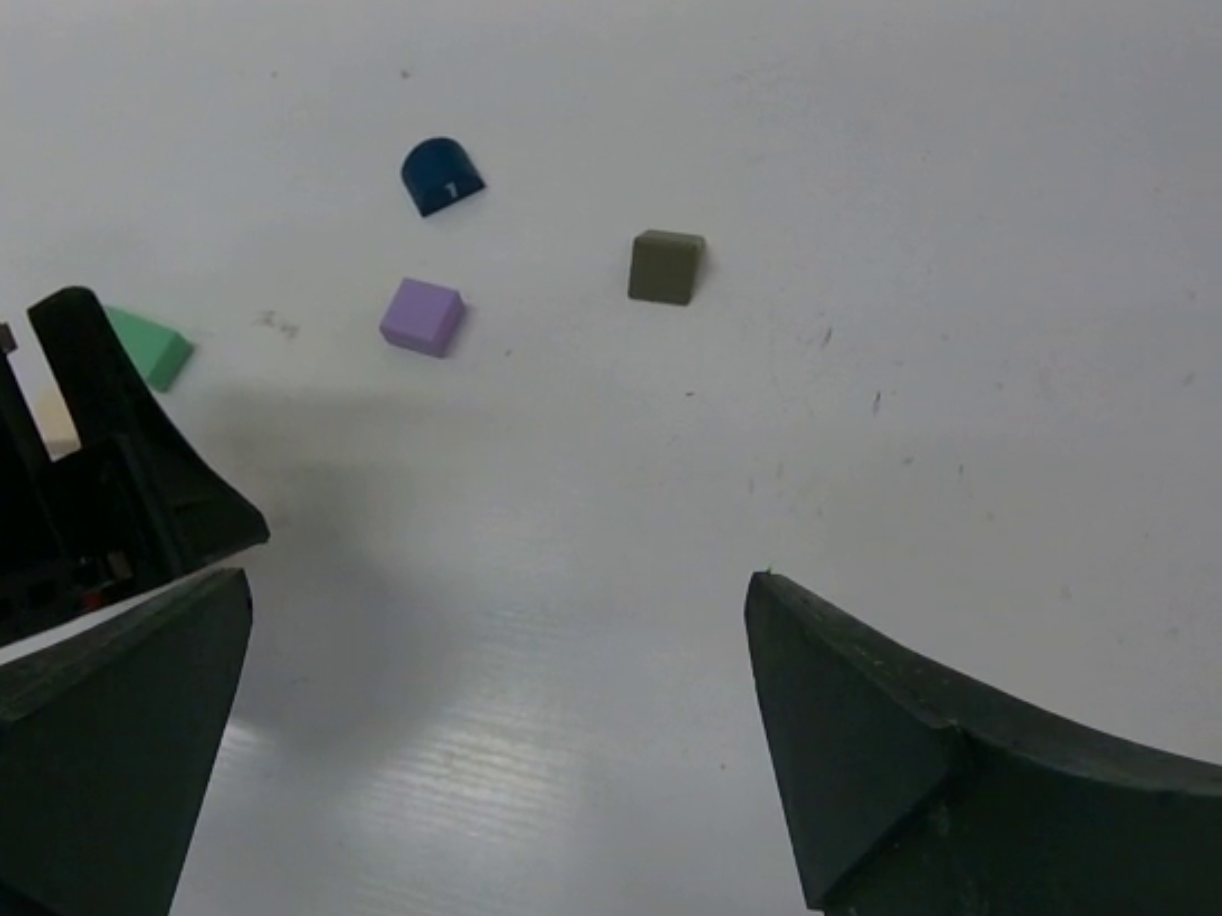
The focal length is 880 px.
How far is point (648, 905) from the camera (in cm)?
31.2
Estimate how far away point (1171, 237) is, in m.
0.38
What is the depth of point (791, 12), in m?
0.46
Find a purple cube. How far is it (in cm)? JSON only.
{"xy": [423, 316], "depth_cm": 40.7}
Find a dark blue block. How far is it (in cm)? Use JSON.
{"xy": [443, 175], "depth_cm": 43.8}
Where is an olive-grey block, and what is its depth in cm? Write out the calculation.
Location: (666, 266)
Edges: (630, 263), (699, 272)
Apparent size = sqrt((699 - 630)^2 + (272 - 263)^2) = 70 px
True size: about 3.1 cm
Distance = focal length * true size / apparent size = 880 * 3.1 / 70 = 39.0 cm
